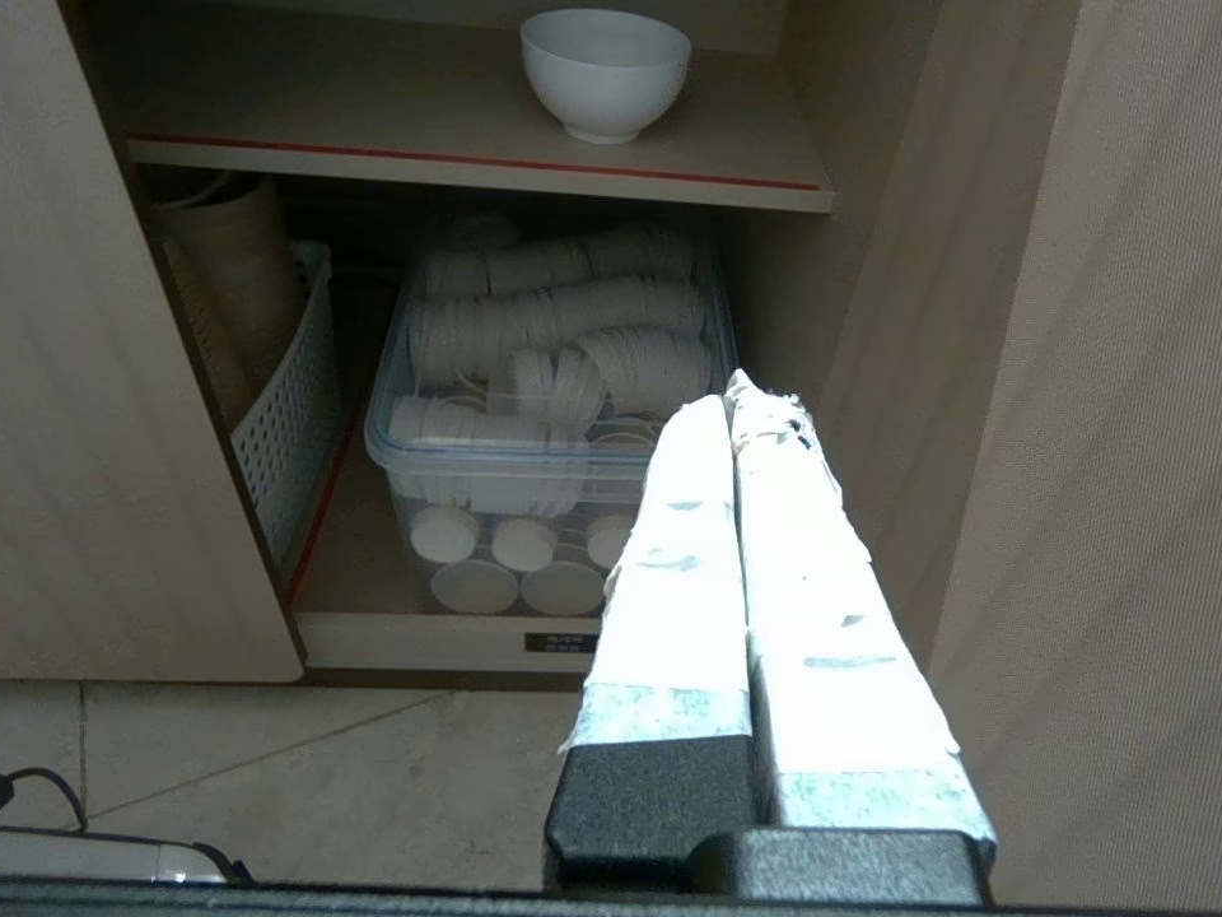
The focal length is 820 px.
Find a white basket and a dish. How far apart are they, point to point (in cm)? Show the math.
White basket: pixel (289, 420), depth ≈ 75.2 cm
Dish: pixel (603, 71), depth ≈ 51.5 cm
Offset across the image ≈ 36.9 cm
Depth offset = 75.2 - 51.5 = 23.7 cm
Distance = sqrt(offset across the image^2 + depth offset^2) = sqrt(36.9^2 + 23.7^2) = 43.9 cm
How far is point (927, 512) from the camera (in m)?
0.41
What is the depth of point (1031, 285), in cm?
32.5
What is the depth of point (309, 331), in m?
0.78
